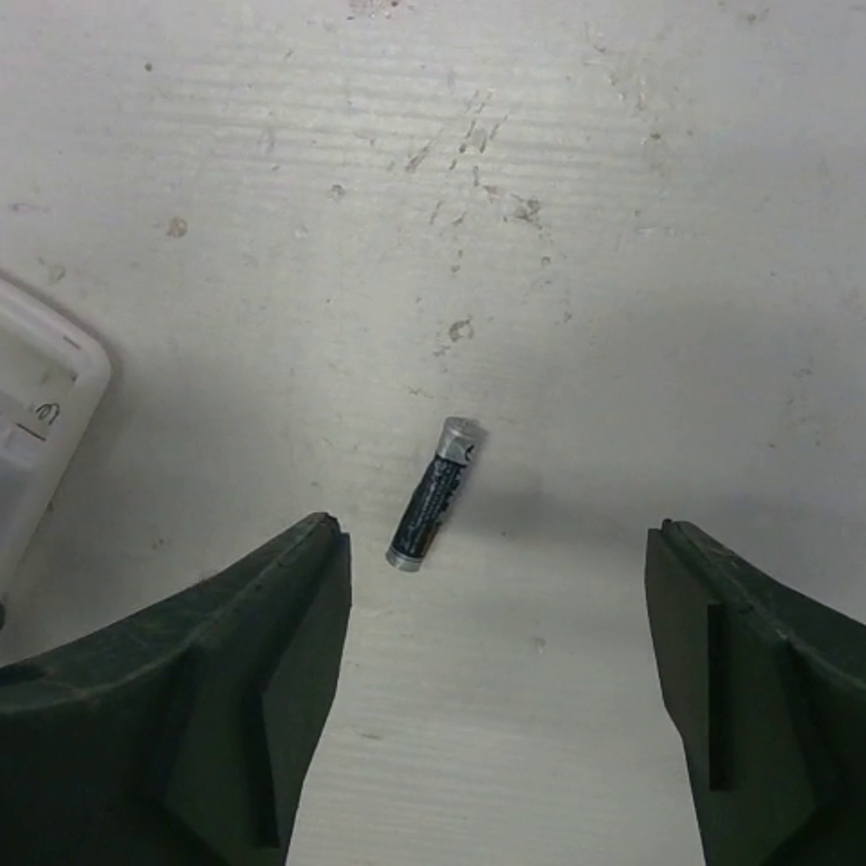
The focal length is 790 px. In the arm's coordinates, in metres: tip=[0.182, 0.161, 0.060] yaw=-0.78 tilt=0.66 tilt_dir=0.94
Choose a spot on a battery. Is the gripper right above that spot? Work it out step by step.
Battery: pixel (462, 433)
Where the gripper would land: (523, 453)
Error right in the image ≈ -0.015 m
Error up in the image ≈ 0.005 m
Image right, in the arm's axes = (cos(yaw), sin(yaw)) = (cos(-0.78), sin(-0.78)) = (0.711, -0.703)
Image up, in the arm's axes = (-sin(yaw), cos(yaw)) = (0.703, 0.711)
Move = error right × image right + error up × image up = -0.015 × (0.711, -0.703) + 0.005 × (0.703, 0.711) = (-0.007, 0.014) m
Target = tip + move = (0.182, 0.161) + (-0.007, 0.014) = (0.175, 0.175) m
Length of the move = √((-0.007)² + 0.014²) = 0.016 m
Lined up (within 0.02 m)? 0.016 < 0.02, so yes
